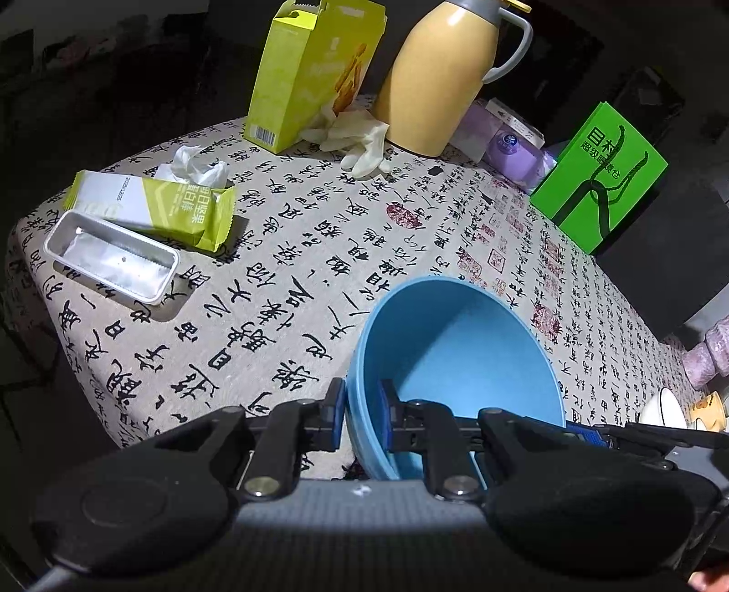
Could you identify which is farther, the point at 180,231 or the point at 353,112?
the point at 353,112

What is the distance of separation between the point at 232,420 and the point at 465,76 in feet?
1.68

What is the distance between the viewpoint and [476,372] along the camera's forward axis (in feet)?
0.76

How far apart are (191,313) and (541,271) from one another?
1.474 ft

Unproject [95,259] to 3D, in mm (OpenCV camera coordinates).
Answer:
(-200, -33, 196)

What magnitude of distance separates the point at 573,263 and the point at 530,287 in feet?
0.70

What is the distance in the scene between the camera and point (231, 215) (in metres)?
0.25

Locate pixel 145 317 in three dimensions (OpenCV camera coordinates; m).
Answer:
(-0.146, 0.010, 0.195)

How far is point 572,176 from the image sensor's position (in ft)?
1.76

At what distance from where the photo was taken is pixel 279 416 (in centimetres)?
9.3

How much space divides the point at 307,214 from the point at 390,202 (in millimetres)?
115

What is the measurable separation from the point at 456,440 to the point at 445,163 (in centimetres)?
54.2

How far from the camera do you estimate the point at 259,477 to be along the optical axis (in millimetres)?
62

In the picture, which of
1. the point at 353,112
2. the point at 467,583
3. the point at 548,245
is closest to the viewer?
the point at 467,583

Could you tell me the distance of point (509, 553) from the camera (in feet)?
0.13

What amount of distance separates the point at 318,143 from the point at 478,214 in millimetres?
246

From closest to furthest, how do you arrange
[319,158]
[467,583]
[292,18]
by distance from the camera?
1. [467,583]
2. [292,18]
3. [319,158]

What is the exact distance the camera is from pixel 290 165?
0.35 metres

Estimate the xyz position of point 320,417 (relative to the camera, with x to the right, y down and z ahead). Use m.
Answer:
(-0.014, 0.037, 0.106)

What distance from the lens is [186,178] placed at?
0.854ft

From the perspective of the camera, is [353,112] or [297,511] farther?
[353,112]

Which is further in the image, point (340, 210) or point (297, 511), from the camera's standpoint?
point (340, 210)

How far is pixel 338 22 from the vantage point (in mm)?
272
